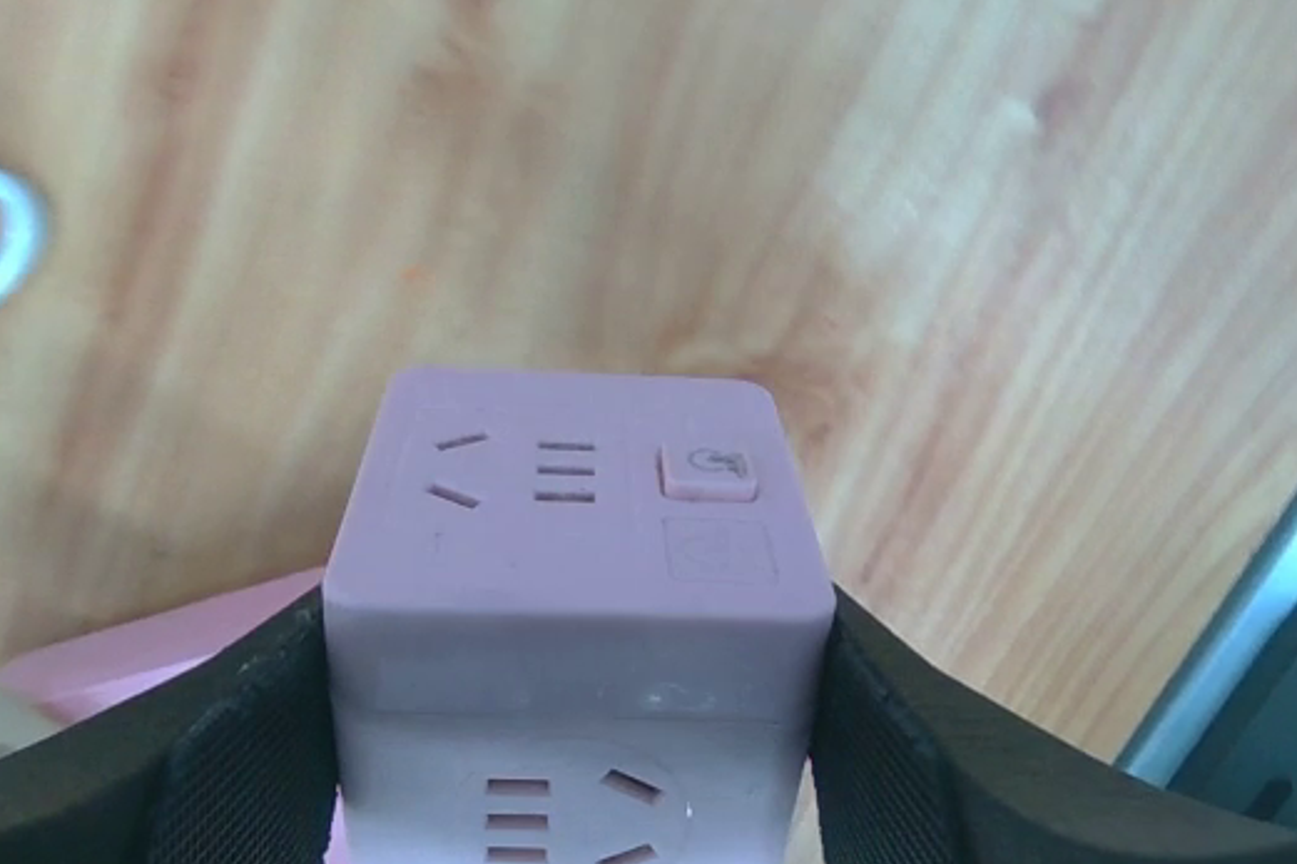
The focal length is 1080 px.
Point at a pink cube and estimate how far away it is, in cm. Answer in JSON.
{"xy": [571, 531], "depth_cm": 13.0}
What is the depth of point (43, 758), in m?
0.09
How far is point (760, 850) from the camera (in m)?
0.14
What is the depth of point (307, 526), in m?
0.26
